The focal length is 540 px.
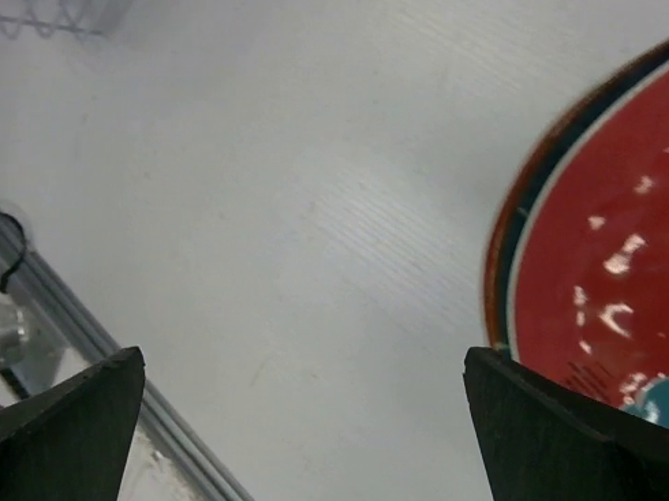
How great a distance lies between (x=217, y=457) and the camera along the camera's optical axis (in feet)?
1.307

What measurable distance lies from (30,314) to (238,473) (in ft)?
0.905

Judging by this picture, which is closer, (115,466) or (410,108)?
(115,466)

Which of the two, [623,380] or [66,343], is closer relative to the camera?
[623,380]

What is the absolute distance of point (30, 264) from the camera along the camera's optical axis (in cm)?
51.4

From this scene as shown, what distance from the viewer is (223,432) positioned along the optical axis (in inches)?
15.53

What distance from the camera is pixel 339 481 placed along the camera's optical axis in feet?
1.122

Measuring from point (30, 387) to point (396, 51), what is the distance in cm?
46.5

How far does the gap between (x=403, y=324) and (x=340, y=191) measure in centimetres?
8.8

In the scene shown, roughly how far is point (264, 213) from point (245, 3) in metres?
0.139

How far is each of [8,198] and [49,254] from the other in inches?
3.50

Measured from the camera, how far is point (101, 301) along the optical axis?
0.463 metres

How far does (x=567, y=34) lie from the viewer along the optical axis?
0.854ft

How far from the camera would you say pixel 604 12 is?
0.827 ft

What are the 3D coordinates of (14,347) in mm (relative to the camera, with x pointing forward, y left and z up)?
(518, 323, -97)

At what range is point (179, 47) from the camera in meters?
0.394

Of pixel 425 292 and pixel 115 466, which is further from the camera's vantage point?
pixel 425 292

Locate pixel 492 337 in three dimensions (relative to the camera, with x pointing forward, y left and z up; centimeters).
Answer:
(24.2, -7.0, -3.9)

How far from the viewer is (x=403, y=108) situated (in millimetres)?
305

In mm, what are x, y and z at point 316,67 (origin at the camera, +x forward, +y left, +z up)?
(333, 12, 112)

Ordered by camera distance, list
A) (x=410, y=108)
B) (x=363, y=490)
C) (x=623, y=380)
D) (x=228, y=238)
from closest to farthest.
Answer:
(x=623, y=380) → (x=410, y=108) → (x=363, y=490) → (x=228, y=238)

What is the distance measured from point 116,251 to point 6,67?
240 millimetres

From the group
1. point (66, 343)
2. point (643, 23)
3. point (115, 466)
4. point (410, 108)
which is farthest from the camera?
point (66, 343)
